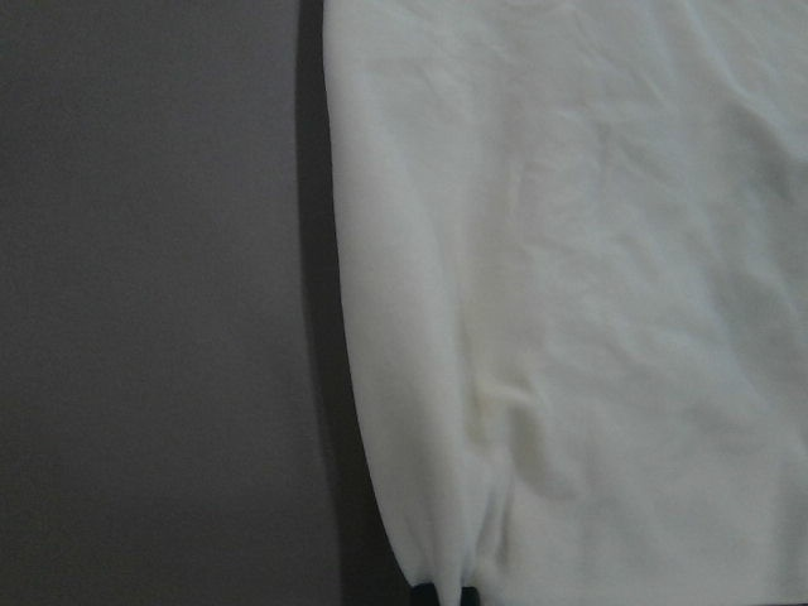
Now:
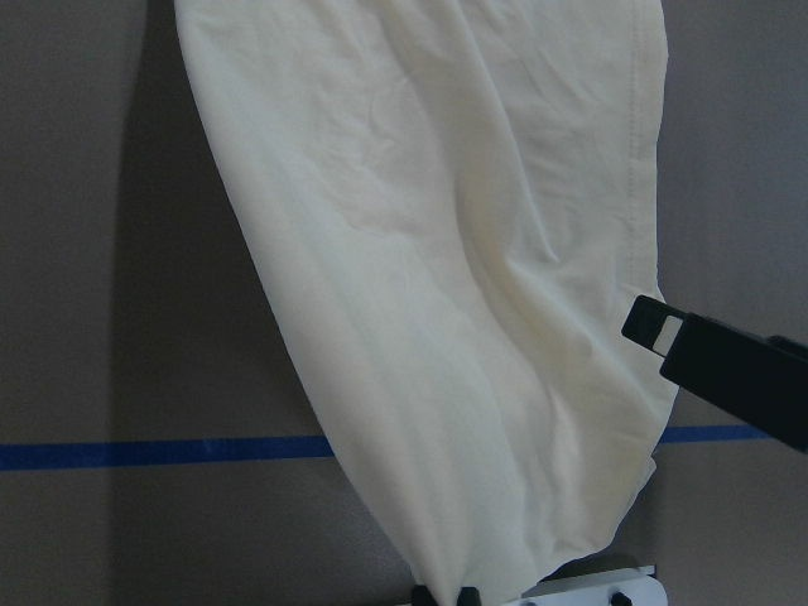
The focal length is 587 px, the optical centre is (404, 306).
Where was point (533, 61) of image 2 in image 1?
out of view
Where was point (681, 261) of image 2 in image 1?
out of view
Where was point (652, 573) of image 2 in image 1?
out of view
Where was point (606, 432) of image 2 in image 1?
out of view
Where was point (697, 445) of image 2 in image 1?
out of view
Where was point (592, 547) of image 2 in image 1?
out of view
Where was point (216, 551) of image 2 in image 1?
out of view
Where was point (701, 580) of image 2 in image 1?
out of view
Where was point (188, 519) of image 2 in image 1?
out of view
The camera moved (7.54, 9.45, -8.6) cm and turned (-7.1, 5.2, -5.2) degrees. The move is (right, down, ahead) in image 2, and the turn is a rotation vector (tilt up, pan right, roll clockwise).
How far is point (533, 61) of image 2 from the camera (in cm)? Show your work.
In image 1: out of view, so can't triangulate
Depth ≈ 32.2 cm
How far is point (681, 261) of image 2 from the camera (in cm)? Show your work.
In image 1: out of view, so can't triangulate
Depth ≈ 37.4 cm
